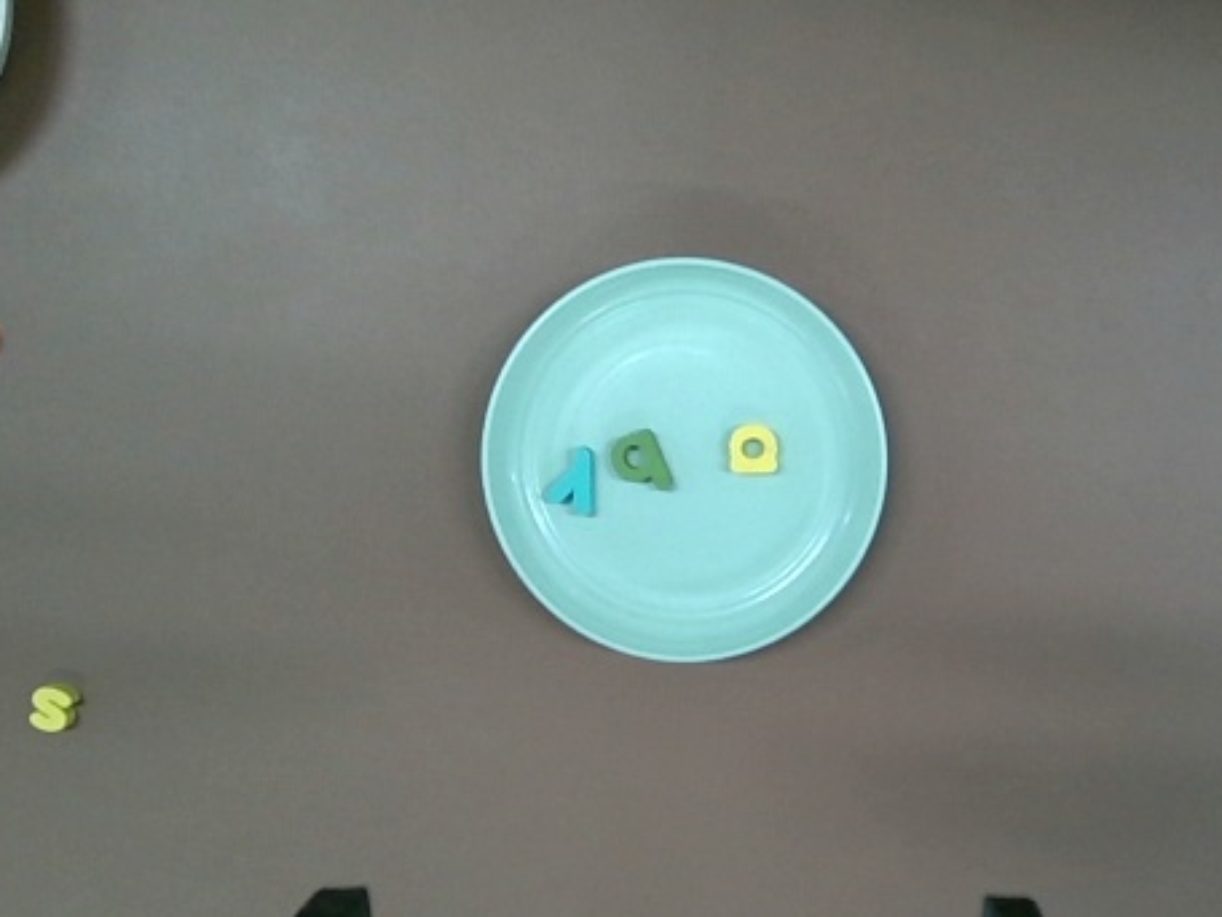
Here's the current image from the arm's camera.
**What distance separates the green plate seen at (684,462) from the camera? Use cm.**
About 52.9 cm

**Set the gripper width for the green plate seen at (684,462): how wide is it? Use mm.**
About 201 mm

